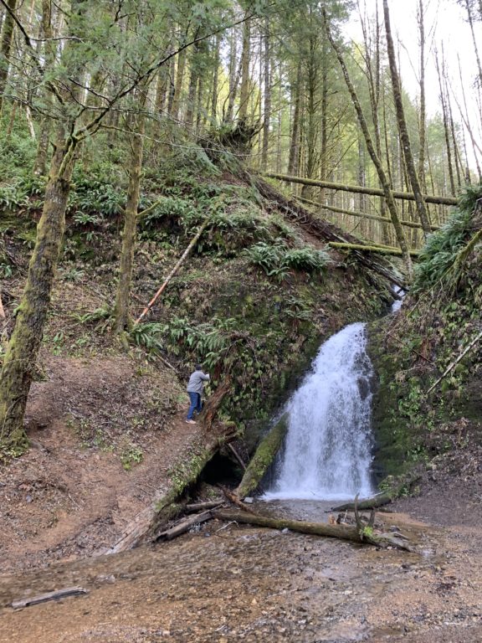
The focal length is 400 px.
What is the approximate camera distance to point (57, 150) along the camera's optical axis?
21.6 feet

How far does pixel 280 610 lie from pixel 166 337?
830 cm

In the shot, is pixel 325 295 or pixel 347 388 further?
pixel 325 295

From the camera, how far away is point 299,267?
514 inches

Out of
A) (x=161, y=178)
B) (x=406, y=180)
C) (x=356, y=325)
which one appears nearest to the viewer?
(x=356, y=325)

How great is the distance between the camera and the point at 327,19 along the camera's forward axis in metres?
12.6

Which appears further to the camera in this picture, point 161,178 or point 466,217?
point 161,178

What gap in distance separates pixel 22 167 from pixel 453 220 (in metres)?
14.8

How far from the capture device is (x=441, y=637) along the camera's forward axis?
10.2ft

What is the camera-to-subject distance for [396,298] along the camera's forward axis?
14711 millimetres

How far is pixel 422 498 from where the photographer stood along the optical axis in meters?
7.27

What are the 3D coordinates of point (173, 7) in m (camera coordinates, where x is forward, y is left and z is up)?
(4.71, 0.79, 3.69)

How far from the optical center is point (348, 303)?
44.1 ft

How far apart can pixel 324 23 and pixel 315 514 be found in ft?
43.6

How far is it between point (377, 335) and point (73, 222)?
10.2 m

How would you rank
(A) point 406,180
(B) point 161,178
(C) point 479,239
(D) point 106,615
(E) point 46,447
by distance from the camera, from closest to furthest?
(D) point 106,615 → (E) point 46,447 → (C) point 479,239 → (B) point 161,178 → (A) point 406,180

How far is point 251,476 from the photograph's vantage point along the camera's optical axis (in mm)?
8477

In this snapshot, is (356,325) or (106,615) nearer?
(106,615)

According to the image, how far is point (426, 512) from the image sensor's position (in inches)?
267

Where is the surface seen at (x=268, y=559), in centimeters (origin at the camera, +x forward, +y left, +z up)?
(499, -34, -296)

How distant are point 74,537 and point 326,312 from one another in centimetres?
937

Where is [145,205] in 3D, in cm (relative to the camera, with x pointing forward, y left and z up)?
(1387, 331, 401)

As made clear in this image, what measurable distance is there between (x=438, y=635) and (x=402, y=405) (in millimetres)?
6247
